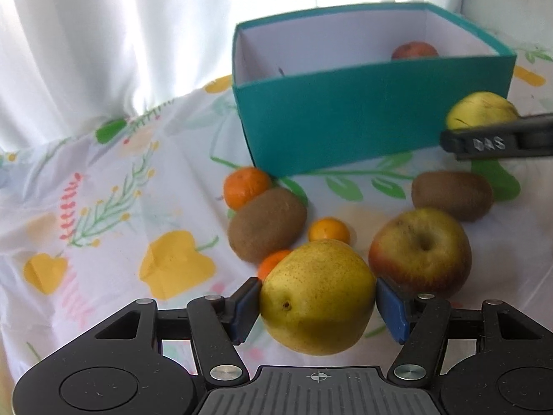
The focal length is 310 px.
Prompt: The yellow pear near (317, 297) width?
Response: Approx. 5.1 cm.

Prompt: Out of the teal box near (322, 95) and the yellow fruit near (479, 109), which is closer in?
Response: The yellow fruit.

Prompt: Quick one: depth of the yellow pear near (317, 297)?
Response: Approx. 11.7 cm.

